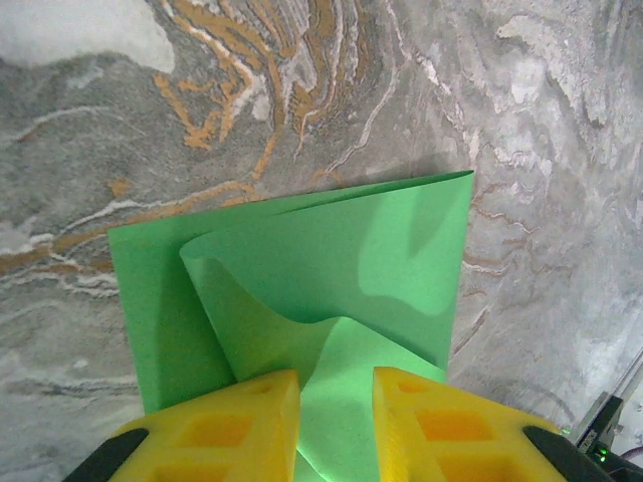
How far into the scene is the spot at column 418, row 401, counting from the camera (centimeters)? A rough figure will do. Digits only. 7
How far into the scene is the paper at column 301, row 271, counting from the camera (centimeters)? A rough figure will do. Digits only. 8
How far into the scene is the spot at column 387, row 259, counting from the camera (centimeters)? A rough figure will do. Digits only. 10
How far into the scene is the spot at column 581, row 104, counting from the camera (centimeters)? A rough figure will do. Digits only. 17
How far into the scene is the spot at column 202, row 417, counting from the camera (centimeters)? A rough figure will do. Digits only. 7
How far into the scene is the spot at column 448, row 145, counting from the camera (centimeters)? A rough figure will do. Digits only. 11
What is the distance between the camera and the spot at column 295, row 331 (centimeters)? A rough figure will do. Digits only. 9
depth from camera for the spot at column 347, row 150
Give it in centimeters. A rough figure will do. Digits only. 9
